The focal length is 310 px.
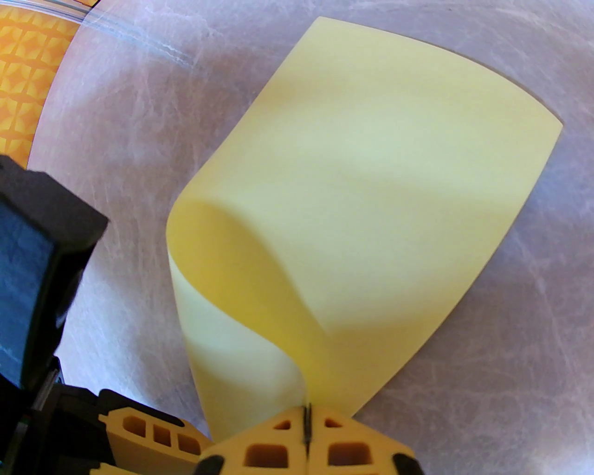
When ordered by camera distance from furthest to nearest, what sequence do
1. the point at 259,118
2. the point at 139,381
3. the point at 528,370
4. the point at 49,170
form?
the point at 49,170 → the point at 139,381 → the point at 259,118 → the point at 528,370

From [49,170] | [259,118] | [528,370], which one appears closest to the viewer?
[528,370]

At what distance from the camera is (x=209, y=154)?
4.73 inches

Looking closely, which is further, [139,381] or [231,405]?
[139,381]

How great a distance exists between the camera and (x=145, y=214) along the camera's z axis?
0.462ft

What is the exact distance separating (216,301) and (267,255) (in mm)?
26

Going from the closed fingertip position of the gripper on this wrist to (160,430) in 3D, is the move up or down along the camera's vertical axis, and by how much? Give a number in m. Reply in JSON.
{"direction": "down", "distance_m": 0.023}

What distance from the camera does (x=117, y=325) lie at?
156mm

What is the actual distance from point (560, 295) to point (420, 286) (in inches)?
1.73

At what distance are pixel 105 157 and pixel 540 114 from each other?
0.761 ft

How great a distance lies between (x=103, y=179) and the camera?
16.9cm

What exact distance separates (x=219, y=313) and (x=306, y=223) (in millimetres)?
46

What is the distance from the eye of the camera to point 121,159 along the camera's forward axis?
0.516 feet

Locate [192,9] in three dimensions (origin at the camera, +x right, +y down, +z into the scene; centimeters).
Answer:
(-6.9, -15.6, 13.9)

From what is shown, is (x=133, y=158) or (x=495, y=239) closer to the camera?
(x=495, y=239)

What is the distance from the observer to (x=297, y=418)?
7.8 centimetres

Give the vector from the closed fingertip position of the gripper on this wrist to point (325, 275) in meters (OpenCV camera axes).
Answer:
(0.005, -0.043, 0.004)

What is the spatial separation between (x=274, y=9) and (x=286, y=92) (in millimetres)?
54

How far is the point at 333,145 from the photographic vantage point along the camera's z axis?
0.093 m

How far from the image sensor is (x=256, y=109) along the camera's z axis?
0.357ft

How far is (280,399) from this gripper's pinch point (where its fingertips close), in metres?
0.013

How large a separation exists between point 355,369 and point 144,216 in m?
0.121

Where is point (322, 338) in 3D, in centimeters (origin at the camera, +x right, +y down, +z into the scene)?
(0.7, 2.6, 9.4)

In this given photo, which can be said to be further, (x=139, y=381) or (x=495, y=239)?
(x=139, y=381)

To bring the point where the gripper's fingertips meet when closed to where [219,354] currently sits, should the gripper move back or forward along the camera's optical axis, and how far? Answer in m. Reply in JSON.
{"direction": "forward", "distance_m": 0.020}

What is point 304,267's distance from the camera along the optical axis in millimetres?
97

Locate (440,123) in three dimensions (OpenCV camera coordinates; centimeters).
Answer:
(4.1, -3.8, 7.8)
